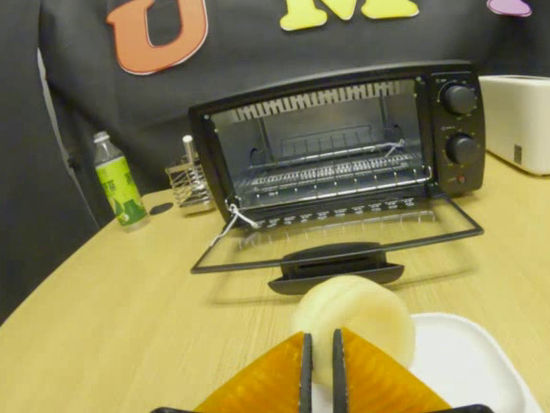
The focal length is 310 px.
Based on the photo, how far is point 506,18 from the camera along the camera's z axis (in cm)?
50.1

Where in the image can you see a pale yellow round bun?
(357, 313)

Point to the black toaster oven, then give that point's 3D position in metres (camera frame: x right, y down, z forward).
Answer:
(343, 135), at (0.121, -0.149, 0.546)

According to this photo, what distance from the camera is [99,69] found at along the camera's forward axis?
0.70m

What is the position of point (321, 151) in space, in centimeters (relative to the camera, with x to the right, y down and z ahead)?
(8.2, -11.5, 56.0)

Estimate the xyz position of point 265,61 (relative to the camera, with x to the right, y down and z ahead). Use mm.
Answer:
(-32, -385, 660)

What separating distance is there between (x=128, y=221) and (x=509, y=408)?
60.8 cm

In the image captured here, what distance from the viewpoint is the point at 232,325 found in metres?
0.25

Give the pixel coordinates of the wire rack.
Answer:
(328,168)

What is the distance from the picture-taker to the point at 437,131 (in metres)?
0.30

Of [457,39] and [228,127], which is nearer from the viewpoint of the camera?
[228,127]

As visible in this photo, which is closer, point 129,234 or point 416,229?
point 416,229

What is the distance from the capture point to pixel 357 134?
1.767 feet

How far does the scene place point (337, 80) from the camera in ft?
0.97

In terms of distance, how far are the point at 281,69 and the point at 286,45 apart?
0.07 metres

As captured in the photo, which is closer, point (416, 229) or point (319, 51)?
point (416, 229)

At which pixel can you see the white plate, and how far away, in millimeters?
(469, 371), 133 millimeters

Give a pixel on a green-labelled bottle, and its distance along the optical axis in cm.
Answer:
(117, 183), 51.9 cm

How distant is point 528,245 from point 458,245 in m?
0.07

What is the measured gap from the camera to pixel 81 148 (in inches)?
31.58

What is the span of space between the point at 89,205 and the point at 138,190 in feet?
0.69

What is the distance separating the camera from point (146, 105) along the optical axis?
730 millimetres

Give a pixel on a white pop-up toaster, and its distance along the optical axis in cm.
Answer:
[534, 121], 30.0 cm
